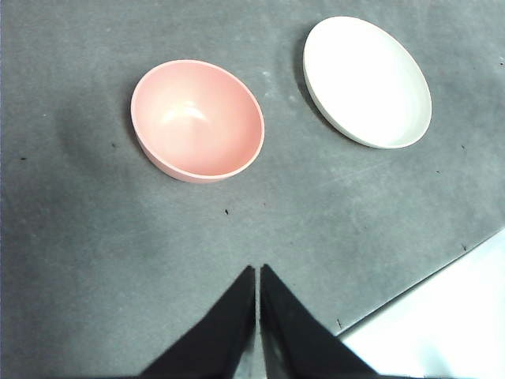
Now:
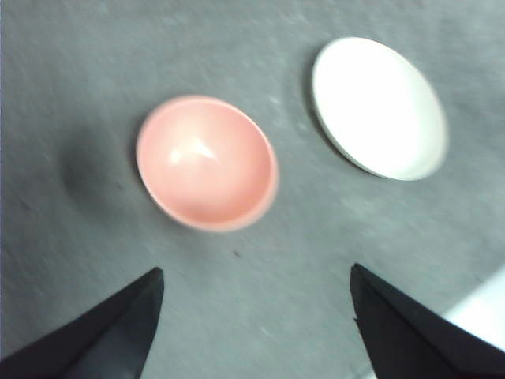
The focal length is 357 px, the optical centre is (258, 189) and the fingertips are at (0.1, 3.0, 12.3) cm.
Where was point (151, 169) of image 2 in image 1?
[144, 124]
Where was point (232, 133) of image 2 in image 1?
[223, 96]
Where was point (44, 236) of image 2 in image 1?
[41, 187]
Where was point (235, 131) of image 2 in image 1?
[226, 94]
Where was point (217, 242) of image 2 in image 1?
[207, 200]
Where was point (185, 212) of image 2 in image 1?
[178, 165]
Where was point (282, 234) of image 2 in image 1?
[271, 196]
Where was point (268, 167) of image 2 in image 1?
[259, 129]
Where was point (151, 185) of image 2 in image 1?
[144, 139]
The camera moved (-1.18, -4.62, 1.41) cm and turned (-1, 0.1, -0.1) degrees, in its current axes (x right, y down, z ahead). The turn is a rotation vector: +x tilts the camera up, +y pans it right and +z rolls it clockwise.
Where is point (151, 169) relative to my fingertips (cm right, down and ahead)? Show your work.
Match in image 1: (144, 124)
Lens distortion: small
Corrected for the turn = (144, 124) rotated by (1, -0.1, 0.1) degrees = (143, 117)
Parallax in y = 117 - 169 = -52 px
Pixels from centre = 117 - 189 = -72 px
Depth = (focal length · move down - pixels from centre · move ahead) / parallax = (357 · (-4.62) - (-72) · 1.41) / (-52) = (-1649.34 - (-101.52)) / (-52) = -1547.82 / (-52) = 29.8 cm
Right of the camera = (x - centre x) · depth / focal length = (151 - 258) · 29.8 / 357 = -8.9 cm
Down from the camera = (y - centre y) · depth / focal length = (169 - 189) · 29.8 / 357 = -1.7 cm
Offset = (right, down, depth) - fingertips = (-8.9, -1.7, 29.8) - (0.1, 3.0, 12.3) = (-9.0, -4.7, 17.5) cm
Would the fingertips close on that exact spot? no
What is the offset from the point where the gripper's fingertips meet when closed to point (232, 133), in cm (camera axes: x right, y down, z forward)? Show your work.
Match in image 1: (223, 96)
Lens distortion: small
Corrected for the turn = (223, 96) rotated by (1, -0.1, 0.1) degrees = (222, 89)
Parallax in y = 89 - 133 = -44 px
Pixels from centre = 89 - 189 = -100 px
Depth = (focal length · move down - pixels from centre · move ahead) / parallax = (357 · (-4.62) - (-100) · 1.41) / (-44) = (-1649.34 - (-141)) / (-44) = -1508.34 / (-44) = 34.3 cm
Right of the camera = (x - centre x) · depth / focal length = (232 - 258) · 34.3 / 357 = -2.5 cm
Down from the camera = (y - centre y) · depth / focal length = (133 - 189) · 34.3 / 357 = -5.4 cm
Offset = (right, down, depth) - fingertips = (-2.5, -5.4, 34.3) - (0.1, 3.0, 12.3) = (-2.6, -8.4, 22.0) cm
Would the fingertips close on that exact spot? no
